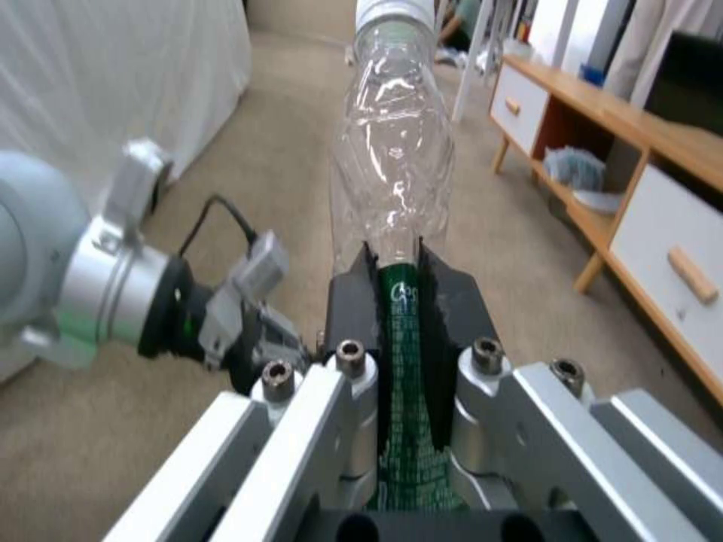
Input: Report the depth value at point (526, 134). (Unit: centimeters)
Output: 142.2cm
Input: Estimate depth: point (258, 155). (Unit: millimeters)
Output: 1391mm
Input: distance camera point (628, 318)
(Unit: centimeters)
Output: 106.4cm
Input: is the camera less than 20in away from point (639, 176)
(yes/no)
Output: No
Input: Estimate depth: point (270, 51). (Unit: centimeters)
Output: 260.6cm
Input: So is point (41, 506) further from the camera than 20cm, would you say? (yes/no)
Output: Yes
